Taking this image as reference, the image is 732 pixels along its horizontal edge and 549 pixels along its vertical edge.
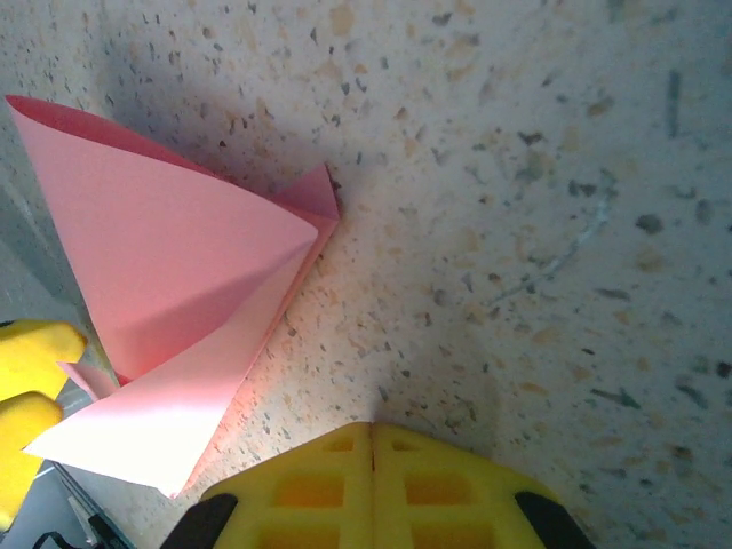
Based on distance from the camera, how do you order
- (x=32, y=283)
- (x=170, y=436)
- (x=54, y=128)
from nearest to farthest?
(x=54, y=128) < (x=170, y=436) < (x=32, y=283)

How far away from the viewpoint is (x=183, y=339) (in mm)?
106

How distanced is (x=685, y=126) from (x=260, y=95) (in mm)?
65

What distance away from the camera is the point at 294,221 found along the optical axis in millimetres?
77

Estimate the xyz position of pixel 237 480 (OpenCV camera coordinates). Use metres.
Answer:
(-0.020, 0.030, 0.067)

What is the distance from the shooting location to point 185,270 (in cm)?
9.3

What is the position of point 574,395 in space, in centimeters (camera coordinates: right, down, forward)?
(2.8, 1.6, 6.0)

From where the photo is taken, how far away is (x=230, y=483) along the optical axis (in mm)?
67

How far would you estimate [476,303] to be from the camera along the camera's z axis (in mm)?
65

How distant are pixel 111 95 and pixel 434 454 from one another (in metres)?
0.120

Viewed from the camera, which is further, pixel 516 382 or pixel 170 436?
pixel 170 436

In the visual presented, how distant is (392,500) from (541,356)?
29mm

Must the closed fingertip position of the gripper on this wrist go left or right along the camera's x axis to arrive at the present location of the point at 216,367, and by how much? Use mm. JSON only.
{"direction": "left", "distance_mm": 36}

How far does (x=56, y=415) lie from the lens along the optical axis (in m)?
0.160

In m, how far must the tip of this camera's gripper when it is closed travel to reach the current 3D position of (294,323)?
0.031

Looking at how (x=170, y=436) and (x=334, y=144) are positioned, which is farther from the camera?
(x=170, y=436)

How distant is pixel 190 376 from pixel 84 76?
0.300 feet

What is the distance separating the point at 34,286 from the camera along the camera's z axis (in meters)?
0.278

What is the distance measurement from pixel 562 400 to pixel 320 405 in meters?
0.058

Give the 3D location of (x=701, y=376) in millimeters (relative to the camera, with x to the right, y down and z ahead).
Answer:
(37, 11, 49)

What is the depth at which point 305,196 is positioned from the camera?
8.0 centimetres

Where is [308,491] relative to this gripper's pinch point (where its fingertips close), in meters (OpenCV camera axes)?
(-0.011, 0.000, -0.021)

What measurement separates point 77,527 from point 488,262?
0.810 meters

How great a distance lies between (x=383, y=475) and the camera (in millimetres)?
68

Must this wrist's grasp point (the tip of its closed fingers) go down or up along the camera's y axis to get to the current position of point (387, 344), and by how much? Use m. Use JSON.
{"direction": "up", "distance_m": 0.023}

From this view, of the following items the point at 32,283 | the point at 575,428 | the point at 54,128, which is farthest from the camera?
the point at 32,283

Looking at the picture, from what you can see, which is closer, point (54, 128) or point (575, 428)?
point (575, 428)
